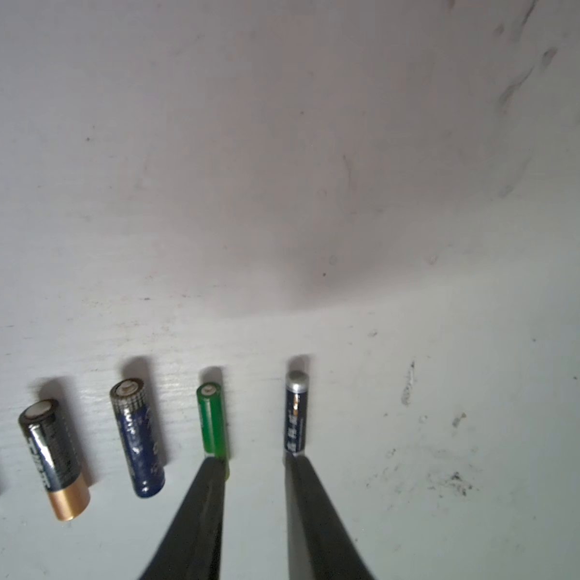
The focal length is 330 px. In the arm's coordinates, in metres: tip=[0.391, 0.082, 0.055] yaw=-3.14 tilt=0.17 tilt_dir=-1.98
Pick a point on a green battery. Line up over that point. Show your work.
Green battery: at (210, 389)
Where the gripper would land: (245, 382)
Error right in the picture: about -0.014 m
Error up in the picture: about 0.001 m
Picture right, in the arm's axes = (cos(yaw), sin(yaw)) = (cos(-3.14), sin(-3.14)) = (-1.000, -0.002)
Picture up, in the arm's axes = (-sin(yaw), cos(yaw)) = (0.002, -1.000)
Move = error right * picture right + error up * picture up = -0.014 * (-1.000, -0.002) + 0.001 * (0.002, -1.000) = (0.014, -0.001) m
New position = tip + move = (0.391, 0.082) + (0.014, -0.001) = (0.405, 0.081) m
Length of the move = sqrt(0.014^2 + (-0.001)^2) = 0.014 m
Lined up before moving (within 0.02 m)? 0.014 < 0.02, so yes
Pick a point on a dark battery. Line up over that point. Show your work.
Dark battery: at (127, 395)
Where the gripper would land: (245, 382)
Error right in the picture: about -0.045 m
Error up in the picture: about 0.003 m
Picture right, in the arm's axes = (cos(yaw), sin(yaw)) = (cos(-3.14), sin(-3.14)) = (-1.000, -0.002)
Picture up, in the arm's axes = (-sin(yaw), cos(yaw)) = (0.002, -1.000)
Move = error right * picture right + error up * picture up = -0.045 * (-1.000, -0.002) + 0.003 * (0.002, -1.000) = (0.045, -0.003) m
New position = tip + move = (0.391, 0.082) + (0.045, -0.003) = (0.436, 0.079) m
Length of the move = sqrt(0.045^2 + (-0.003)^2) = 0.045 m
Lined up before moving (within 0.02 m)? 0.045 >= 0.02, so no
